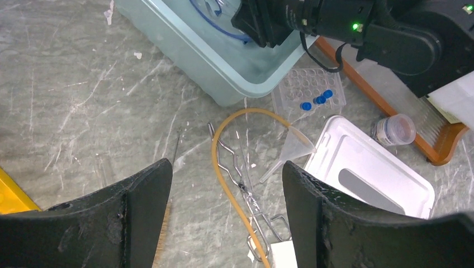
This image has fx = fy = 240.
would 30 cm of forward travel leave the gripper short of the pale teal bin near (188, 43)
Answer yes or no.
No.
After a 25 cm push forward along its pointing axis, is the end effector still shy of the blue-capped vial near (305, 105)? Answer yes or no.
No.
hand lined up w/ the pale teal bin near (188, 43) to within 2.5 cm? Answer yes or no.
No.
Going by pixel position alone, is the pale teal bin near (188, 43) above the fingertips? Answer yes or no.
Yes.
